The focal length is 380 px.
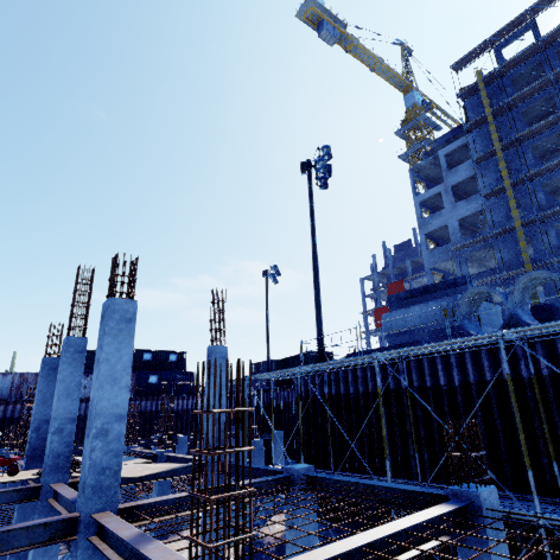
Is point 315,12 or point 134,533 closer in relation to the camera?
point 134,533

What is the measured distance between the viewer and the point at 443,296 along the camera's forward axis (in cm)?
1652

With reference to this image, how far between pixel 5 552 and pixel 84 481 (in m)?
1.39

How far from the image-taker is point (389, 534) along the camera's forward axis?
5076 mm

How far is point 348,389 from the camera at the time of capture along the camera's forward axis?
49.7ft

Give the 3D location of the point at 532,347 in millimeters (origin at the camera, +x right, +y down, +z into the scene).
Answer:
(6903, 1824, 9934)

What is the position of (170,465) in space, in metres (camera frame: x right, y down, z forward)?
(-3.69, 6.32, 13.38)

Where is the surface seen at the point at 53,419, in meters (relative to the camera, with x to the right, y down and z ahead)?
(-6.53, 4.05, 11.65)

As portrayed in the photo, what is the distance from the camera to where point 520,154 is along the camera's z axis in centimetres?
3362

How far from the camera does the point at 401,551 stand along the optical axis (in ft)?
17.4

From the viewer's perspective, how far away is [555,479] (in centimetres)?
900

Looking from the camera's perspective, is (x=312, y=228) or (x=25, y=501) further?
(x=312, y=228)

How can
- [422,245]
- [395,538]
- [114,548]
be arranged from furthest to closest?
[422,245] > [114,548] > [395,538]

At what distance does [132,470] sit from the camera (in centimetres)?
1282

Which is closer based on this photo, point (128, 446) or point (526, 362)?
point (526, 362)

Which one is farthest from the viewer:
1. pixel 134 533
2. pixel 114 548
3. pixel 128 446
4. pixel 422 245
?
pixel 422 245

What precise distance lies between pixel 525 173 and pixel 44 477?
1473 inches

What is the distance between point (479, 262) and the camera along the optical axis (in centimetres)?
4015

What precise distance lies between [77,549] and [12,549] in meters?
0.99

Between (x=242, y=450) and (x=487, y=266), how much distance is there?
44.3 meters

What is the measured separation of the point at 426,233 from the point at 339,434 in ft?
103

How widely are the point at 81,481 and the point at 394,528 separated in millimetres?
6023

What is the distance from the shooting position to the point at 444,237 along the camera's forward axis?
43342mm
